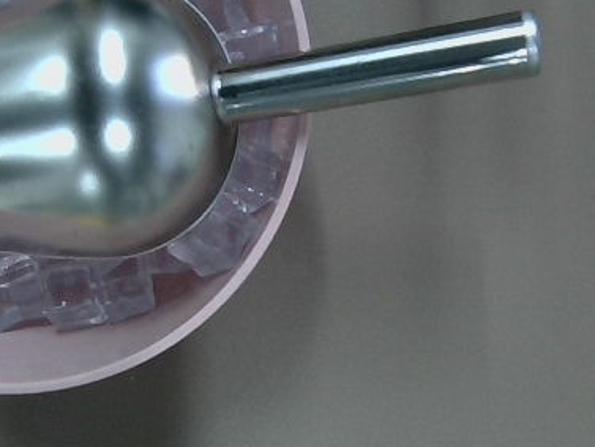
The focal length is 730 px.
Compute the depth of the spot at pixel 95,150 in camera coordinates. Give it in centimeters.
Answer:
About 22.5 cm
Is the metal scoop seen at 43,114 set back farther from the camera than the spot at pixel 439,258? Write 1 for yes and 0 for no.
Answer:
0
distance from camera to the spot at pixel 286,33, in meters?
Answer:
About 0.253 m
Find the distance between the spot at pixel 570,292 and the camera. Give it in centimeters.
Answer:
About 33.2 cm
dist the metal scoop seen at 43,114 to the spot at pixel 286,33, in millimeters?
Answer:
About 86 mm
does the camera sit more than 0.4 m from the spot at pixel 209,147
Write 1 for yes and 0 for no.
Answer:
0
